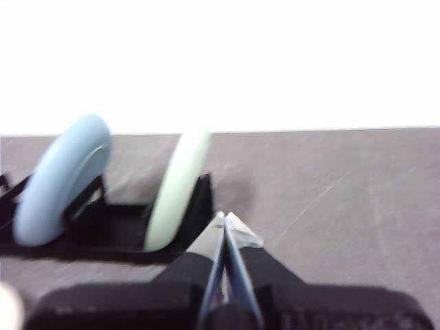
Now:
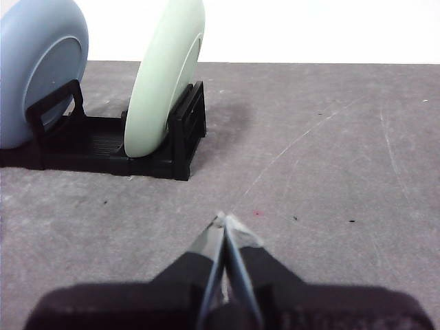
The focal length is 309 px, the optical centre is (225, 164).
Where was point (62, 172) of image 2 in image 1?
[90, 262]
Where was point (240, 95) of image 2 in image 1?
[243, 170]
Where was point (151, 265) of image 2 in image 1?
out of view
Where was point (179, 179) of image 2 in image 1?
hidden
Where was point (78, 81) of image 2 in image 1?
[100, 176]
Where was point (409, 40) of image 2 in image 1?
[394, 108]
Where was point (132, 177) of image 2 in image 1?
[152, 265]
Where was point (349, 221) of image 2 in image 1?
hidden
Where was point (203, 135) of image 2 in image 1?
[212, 216]
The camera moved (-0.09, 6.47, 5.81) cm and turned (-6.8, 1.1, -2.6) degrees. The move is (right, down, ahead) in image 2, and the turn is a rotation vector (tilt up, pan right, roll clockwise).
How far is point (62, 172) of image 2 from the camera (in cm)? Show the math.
Same point in image 1: (90, 262)
Lens distortion: small
Without the rotation = (90, 262) rotated by (6.8, -1.1, 2.6) degrees = (83, 217)
Shift in y = 217 − 172 = 45 px
Pixels from centre = 217 − 164 = 53 px
Depth = (focal length × move down − pixels from centre × move ahead) / shift = (309 × 6.47 − 53 × 5.81) / 45 = (1999.23 − 307.93) / 45 = 1691.3 / 45 = 37.6 cm
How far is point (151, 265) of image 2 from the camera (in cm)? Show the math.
Same point in image 1: out of view, so can't triangulate
Depth ≈ 26.0 cm
